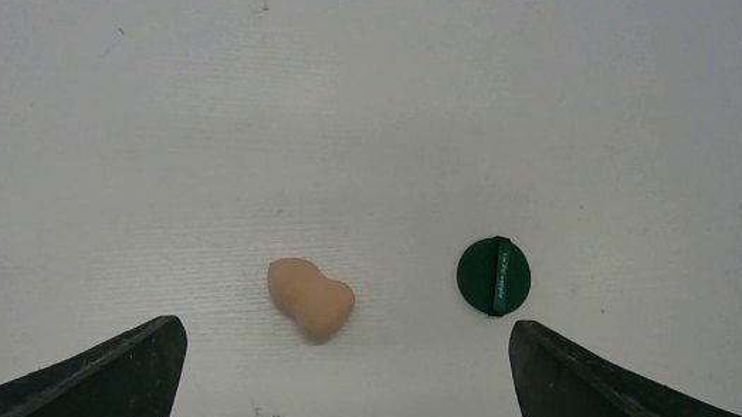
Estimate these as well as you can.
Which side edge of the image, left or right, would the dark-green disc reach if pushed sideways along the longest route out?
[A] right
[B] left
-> [B] left
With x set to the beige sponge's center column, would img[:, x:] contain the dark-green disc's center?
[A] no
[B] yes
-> [B] yes
